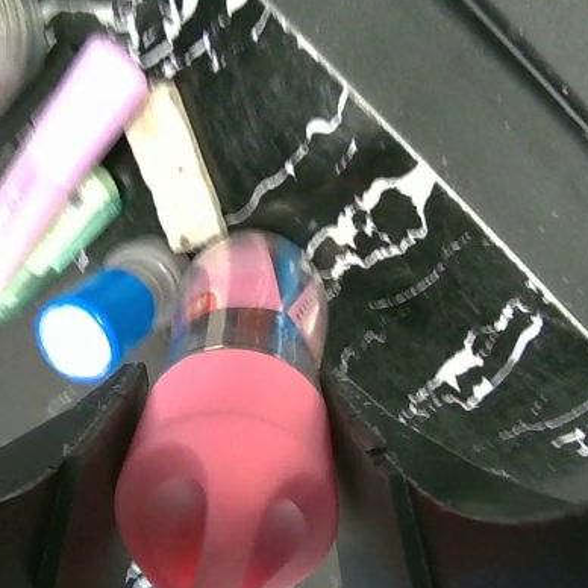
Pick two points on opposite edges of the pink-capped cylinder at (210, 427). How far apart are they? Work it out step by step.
Real size ≈ 3.7 cm
Endpoints: (137, 432), (326, 421)
Size in pixels = sqrt((326 - 137)^2 + (432 - 421)^2) = 189 px
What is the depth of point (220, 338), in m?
0.14
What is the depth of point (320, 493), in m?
0.11
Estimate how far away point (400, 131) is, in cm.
19.2
